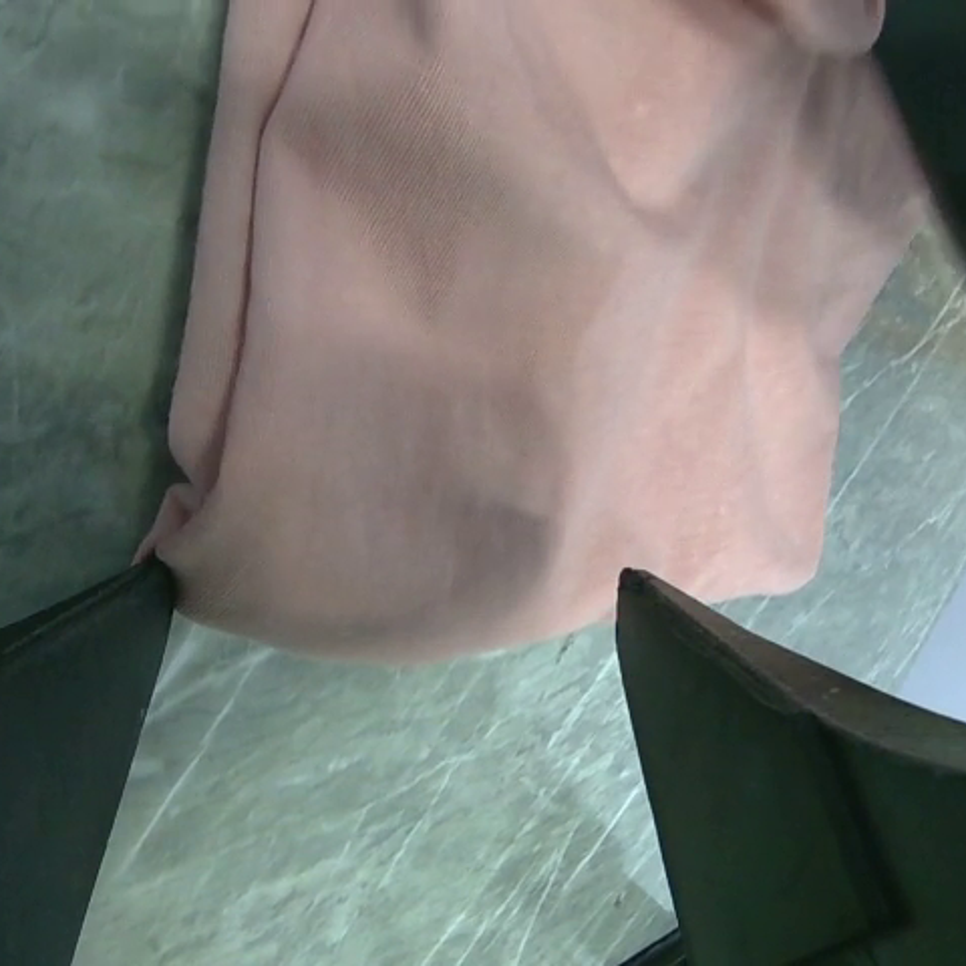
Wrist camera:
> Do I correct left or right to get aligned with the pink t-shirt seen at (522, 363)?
right
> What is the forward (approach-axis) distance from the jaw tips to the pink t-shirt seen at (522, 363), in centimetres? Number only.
4.1
